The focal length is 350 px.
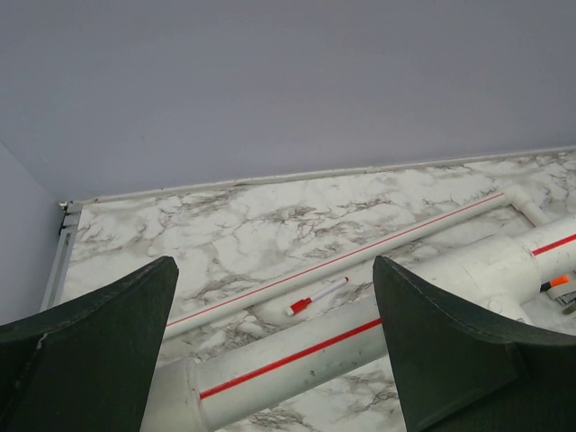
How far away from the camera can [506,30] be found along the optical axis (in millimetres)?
506

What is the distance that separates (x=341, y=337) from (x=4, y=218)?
0.614 meters

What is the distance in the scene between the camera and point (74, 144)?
1.893 feet

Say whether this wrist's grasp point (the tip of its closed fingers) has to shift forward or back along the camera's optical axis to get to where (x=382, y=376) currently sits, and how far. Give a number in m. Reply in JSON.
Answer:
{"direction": "forward", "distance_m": 0.339}

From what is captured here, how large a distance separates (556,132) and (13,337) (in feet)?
2.929

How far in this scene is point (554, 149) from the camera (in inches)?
28.95

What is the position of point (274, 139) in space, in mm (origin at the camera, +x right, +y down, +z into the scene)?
(-29, -143, 627)

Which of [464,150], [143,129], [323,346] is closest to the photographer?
[323,346]

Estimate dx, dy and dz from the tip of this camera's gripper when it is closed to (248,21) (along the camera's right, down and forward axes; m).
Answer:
(-0.048, -0.276, 0.303)

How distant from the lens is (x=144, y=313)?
11.7 centimetres

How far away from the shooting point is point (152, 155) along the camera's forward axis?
2.031 ft

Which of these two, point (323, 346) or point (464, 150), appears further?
point (464, 150)

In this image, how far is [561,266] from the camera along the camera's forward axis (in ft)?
0.515

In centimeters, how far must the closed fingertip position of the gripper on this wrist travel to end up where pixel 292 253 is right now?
45.2

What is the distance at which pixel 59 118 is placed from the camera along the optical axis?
1.753 ft

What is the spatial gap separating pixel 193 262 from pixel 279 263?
145 millimetres

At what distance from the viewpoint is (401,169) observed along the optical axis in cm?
70.7

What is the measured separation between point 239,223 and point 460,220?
39.8 cm

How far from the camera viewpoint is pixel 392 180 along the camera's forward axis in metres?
0.691

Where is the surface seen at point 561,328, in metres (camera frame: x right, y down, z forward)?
(0.406, 0.162, 0.523)

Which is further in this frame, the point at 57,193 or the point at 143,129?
the point at 57,193

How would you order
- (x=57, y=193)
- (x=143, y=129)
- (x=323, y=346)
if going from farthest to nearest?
(x=57, y=193)
(x=143, y=129)
(x=323, y=346)

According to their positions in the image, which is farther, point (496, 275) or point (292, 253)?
point (292, 253)

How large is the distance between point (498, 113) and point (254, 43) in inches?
18.19

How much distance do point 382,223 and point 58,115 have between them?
0.554 m

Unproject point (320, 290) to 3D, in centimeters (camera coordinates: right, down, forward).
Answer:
(4.7, 11.0, 55.9)

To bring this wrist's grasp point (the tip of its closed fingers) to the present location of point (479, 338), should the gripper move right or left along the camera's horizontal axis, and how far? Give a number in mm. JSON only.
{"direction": "right", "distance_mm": 43}
